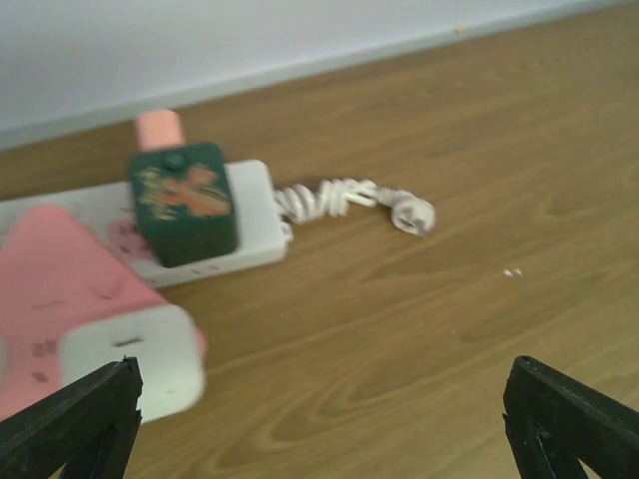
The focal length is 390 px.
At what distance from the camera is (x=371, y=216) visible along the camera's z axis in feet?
1.101

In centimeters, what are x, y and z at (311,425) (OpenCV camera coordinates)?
(-0.5, 12.2, 26.0)

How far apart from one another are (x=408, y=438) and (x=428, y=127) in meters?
0.281

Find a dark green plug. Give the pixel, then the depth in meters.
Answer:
(185, 205), 0.222 meters

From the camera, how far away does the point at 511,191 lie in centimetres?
36.7

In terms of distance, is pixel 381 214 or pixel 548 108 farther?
pixel 548 108

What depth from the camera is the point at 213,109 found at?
0.364 metres

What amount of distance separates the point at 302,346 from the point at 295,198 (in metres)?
0.112

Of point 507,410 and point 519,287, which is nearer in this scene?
point 507,410

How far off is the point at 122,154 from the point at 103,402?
29.9cm

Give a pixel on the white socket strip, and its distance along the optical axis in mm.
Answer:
[255, 215], 287 mm

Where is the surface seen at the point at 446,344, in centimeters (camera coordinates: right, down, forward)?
(9.7, 7.7, 29.6)

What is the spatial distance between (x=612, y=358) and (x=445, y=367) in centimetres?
14.1

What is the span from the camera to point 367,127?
37.8 cm

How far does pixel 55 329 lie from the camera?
0.210 meters

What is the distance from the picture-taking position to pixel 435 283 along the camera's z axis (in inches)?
12.44

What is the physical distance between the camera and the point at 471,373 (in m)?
0.288

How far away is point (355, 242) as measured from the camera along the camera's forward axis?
32.3cm

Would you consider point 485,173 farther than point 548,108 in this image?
No
